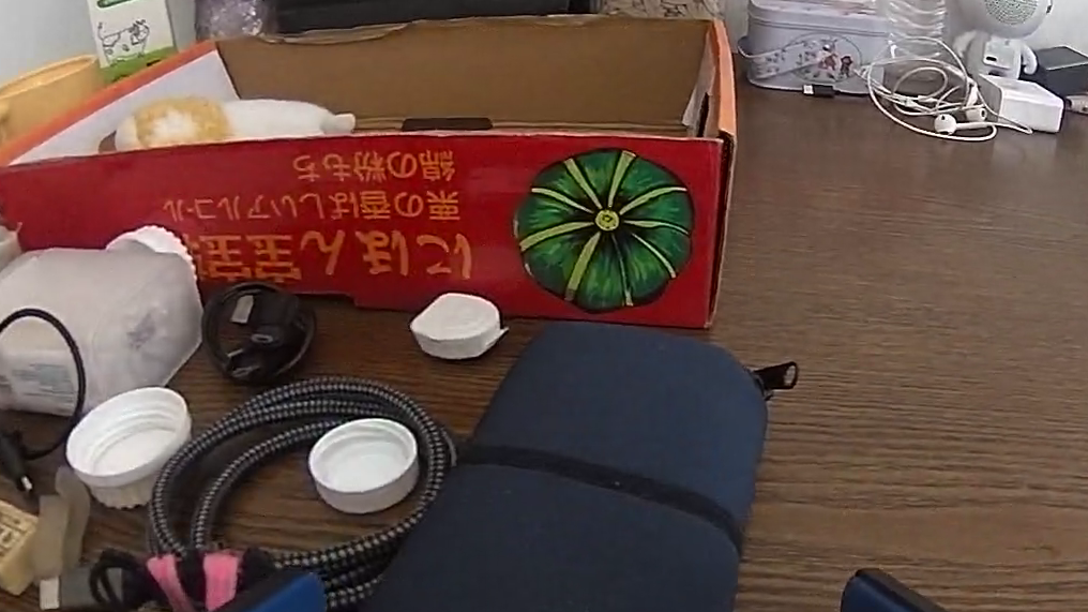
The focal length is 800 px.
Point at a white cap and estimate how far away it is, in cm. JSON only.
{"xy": [365, 465], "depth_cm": 21.0}
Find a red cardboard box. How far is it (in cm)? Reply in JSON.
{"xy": [371, 229], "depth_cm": 27.0}
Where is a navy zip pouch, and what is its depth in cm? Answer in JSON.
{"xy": [585, 535], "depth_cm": 15.9}
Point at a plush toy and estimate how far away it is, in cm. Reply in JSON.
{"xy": [210, 122], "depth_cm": 32.5}
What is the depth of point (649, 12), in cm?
55.2
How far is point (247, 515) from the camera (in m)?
0.206
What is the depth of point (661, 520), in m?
0.168
